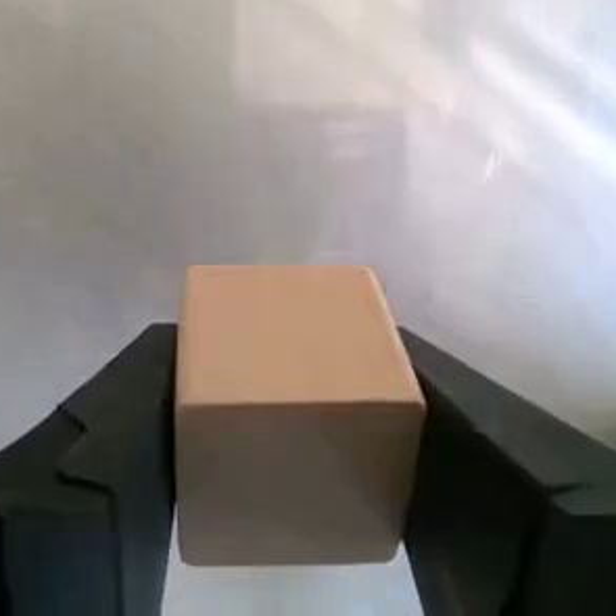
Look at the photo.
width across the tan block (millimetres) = 29
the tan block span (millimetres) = 41
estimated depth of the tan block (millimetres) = 79
